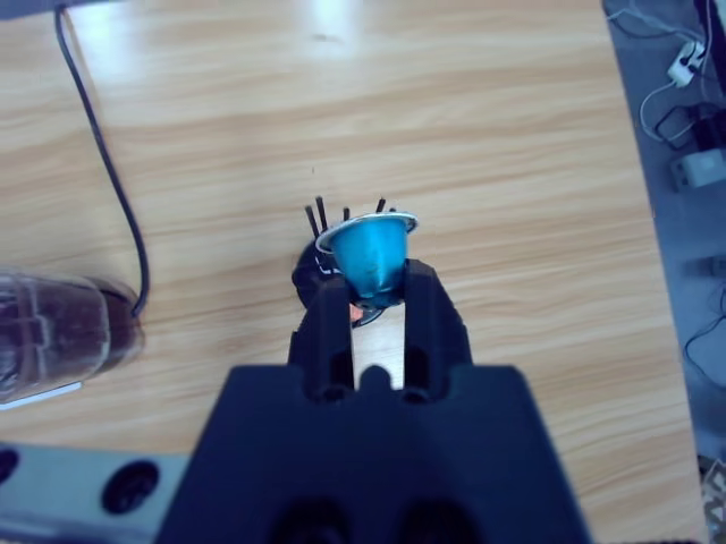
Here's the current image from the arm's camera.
point (x=142, y=90) depth value = 14.1 in
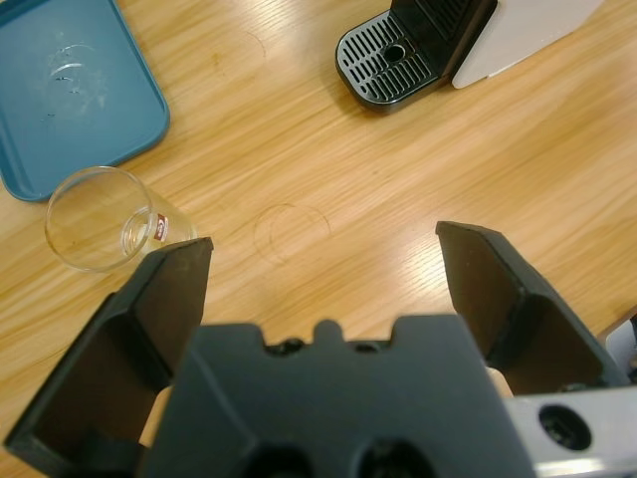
point (x=17, y=390) depth value = 10.3 in
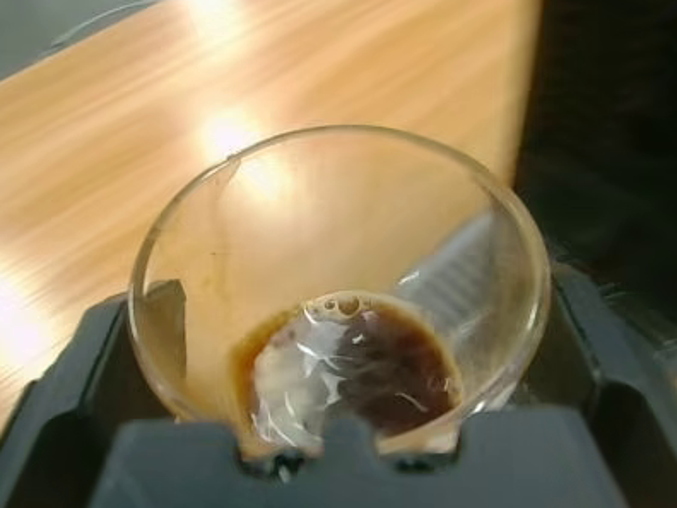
point (x=176, y=127) depth value = 12.1 in
